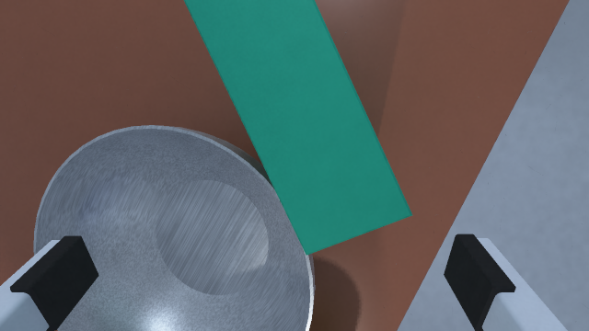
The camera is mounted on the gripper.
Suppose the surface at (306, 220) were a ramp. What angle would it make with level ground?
approximately 0 deg
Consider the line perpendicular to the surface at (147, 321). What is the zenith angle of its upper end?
approximately 50 deg
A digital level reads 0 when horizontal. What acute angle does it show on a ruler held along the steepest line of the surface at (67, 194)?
approximately 81 deg
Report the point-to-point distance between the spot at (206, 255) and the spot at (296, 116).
approximately 24.8 cm
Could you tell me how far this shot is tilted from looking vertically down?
approximately 13 deg
